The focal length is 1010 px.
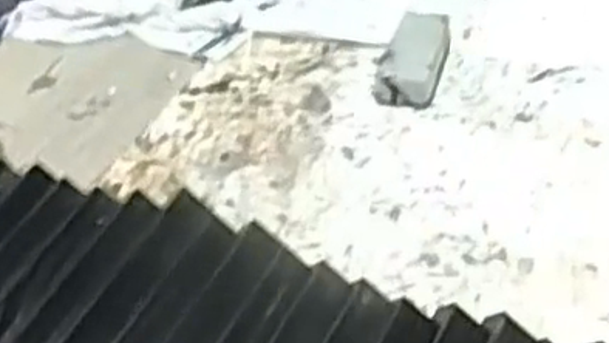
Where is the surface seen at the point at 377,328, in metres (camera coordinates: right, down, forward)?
(0.034, 0.072, 0.463)

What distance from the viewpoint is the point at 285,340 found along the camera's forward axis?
1.536 ft

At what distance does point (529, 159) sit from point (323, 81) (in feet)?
0.515

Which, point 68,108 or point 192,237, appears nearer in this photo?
point 192,237

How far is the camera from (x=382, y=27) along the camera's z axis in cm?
72.8

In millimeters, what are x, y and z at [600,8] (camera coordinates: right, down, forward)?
(212, -117, 706)

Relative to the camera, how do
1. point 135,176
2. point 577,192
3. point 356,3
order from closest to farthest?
point 577,192 → point 135,176 → point 356,3

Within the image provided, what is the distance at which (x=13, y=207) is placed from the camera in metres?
0.546

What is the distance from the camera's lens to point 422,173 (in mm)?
621

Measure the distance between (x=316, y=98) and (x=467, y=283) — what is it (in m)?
0.183

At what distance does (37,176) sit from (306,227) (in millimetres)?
156

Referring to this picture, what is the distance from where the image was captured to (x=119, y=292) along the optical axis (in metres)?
0.498

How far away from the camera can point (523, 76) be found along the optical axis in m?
0.670

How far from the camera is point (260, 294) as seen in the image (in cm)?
48.8

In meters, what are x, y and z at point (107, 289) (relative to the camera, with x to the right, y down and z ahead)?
(-0.095, 0.057, 0.500)

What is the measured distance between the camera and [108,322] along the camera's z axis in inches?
19.24

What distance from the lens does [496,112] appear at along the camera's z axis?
25.63 inches

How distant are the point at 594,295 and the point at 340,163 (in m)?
0.181

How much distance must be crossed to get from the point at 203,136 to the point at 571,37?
10.37 inches

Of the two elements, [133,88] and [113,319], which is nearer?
[113,319]

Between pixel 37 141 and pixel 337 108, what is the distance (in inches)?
8.10

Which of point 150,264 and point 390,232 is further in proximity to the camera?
point 390,232

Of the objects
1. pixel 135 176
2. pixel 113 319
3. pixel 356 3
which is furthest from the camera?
pixel 356 3
